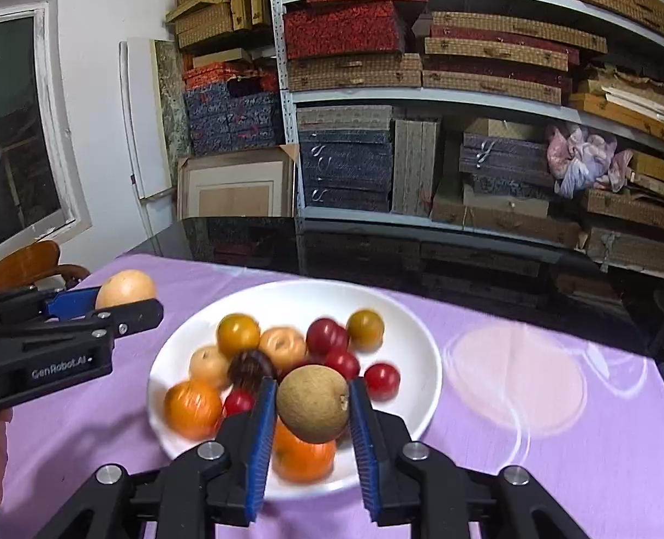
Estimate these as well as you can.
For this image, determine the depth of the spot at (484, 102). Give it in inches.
40 inches
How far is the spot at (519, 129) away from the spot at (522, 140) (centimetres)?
5 centimetres
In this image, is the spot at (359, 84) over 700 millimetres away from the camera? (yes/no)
yes
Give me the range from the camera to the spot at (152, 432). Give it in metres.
0.24 metres
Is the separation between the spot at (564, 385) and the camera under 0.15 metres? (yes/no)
no
